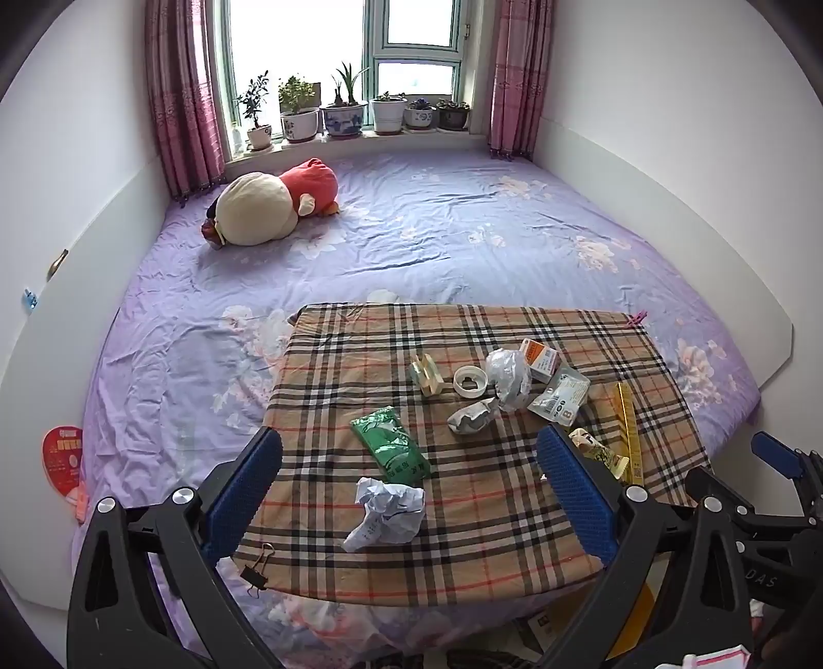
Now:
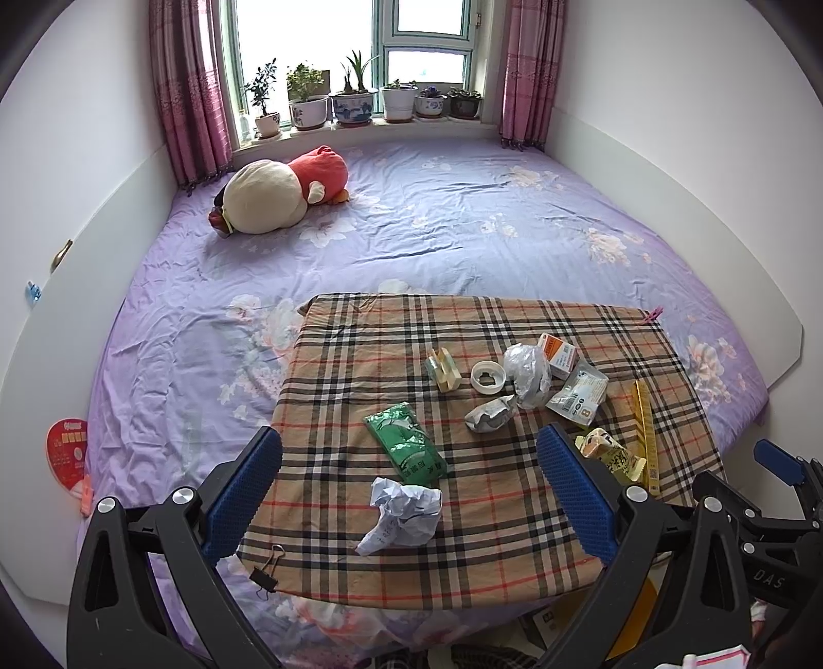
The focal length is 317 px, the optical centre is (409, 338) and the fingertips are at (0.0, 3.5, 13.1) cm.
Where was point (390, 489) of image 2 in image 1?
[373, 487]
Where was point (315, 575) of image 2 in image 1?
[303, 572]
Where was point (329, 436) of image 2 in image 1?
[317, 438]
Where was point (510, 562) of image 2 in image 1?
[494, 559]
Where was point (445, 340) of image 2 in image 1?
[429, 347]
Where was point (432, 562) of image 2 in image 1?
[417, 560]
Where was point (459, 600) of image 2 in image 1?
[444, 597]
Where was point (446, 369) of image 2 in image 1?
[429, 374]
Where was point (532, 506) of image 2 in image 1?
[514, 505]
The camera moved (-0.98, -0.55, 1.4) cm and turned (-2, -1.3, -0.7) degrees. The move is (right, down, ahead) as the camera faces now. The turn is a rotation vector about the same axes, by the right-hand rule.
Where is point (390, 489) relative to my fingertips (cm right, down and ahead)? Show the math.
Same point in image 1: (373, 487)
Lens distortion: small
Corrected for the turn = (373, 487) rotated by (2, 1.3, 0.7) degrees = (379, 473)
Shift in y = 473 - 489 = -16 px
Pixels from centre = 473 - 338 = 135 px
Depth = (focal length * move down - pixels from centre * move ahead) / shift = (317 * (-0.55) - 135 * 1.4) / (-16) = (-174.35 - 189) / (-16) = -363.35 / (-16) = 22.7 cm
Right of the camera: about -1.5 cm
Down from the camera: about 11.8 cm
From the fingertips = (right, down, depth) - fingertips = (-1.5, 11.8, 22.7) - (0.0, 3.5, 13.1) = (-1.5, 8.3, 9.6) cm
Would closing now pinch that exact spot? no
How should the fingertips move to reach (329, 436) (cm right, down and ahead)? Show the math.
Same point in image 1: (317, 438)
Lens distortion: too large to triangulate
Depth by eye: about 30.0 cm
Right of the camera: about -8.0 cm
Down from the camera: about 9.8 cm
From the fingertips = (right, down, depth) - fingertips = (-8.0, 9.8, 30.0) - (0.0, 3.5, 13.1) = (-8.0, 6.3, 16.9) cm
Would closing now pinch that exact spot? no
